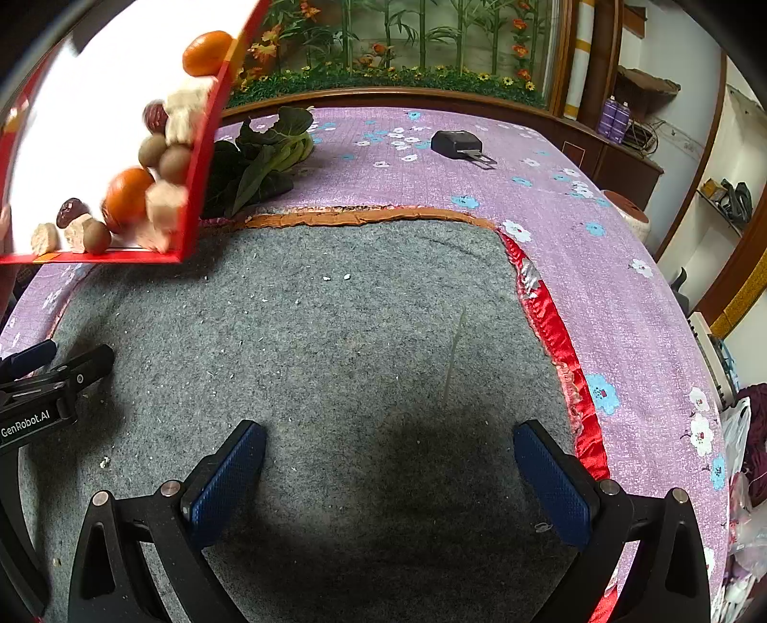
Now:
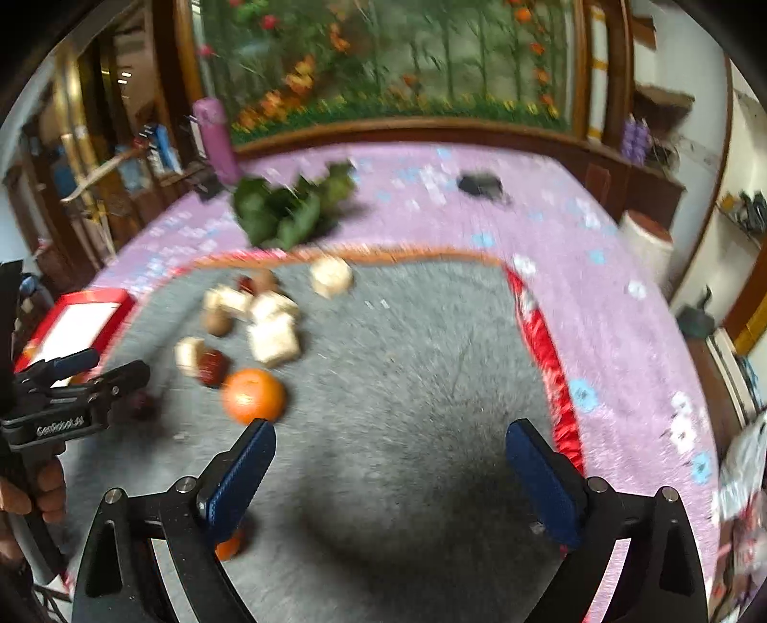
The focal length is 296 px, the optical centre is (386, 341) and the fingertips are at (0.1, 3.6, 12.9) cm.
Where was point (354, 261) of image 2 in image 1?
[307, 223]
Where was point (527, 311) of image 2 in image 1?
[531, 287]
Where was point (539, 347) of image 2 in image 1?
[550, 334]
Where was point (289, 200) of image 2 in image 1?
[235, 158]
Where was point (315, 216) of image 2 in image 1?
[264, 175]
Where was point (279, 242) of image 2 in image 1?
[223, 206]
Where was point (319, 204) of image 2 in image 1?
[269, 162]
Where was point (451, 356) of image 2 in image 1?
[438, 346]
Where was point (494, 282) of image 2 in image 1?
[487, 249]
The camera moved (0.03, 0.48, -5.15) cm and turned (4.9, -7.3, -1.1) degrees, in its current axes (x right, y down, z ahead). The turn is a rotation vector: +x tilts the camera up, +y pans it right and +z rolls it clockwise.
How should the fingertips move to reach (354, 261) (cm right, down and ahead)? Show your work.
In image 1: (307, 223)
Lens distortion: small
Corrected for the turn = (307, 223) rotated by (-4.9, 7.3, 1.1) degrees = (350, 253)
Disparity in y = 253 − 261 = -8 px, too small to triangulate
Estimated depth ≈ 24.6 cm
Right of the camera ≈ -2.8 cm
Down from the camera ≈ -6.8 cm
Offset = (right, down, depth) − fingertips = (-2.8, -6.8, 24.6) − (0.1, 3.6, 12.9) = (-2.9, -10.4, 11.7) cm
Between the fingers? no
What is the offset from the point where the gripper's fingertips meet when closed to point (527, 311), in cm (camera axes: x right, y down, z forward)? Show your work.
In image 1: (531, 287)
Lens distortion: significant, but it mostly cancels in the depth
Corrected for the turn = (531, 287) rotated by (-4.9, 7.3, 1.1) degrees = (580, 313)
Disparity in x = 580 − 527 = 53 px
Pixels from centre = 580 − 386 = 194 px
Depth = (focal length × move right − pixels from centre × move ahead) / disparity = (296 × 0.03 − 194 × (-5.15)) / 53 = (8.88 − (-999.1)) / 53 = 1007.98 / 53 = 19.0 cm
Right of the camera ≈ 9.8 cm
Down from the camera ≈ -2.1 cm
Offset = (right, down, depth) − fingertips = (9.8, -2.1, 19.0) − (0.1, 3.6, 12.9) = (9.7, -5.7, 6.1) cm
Between the fingers? no
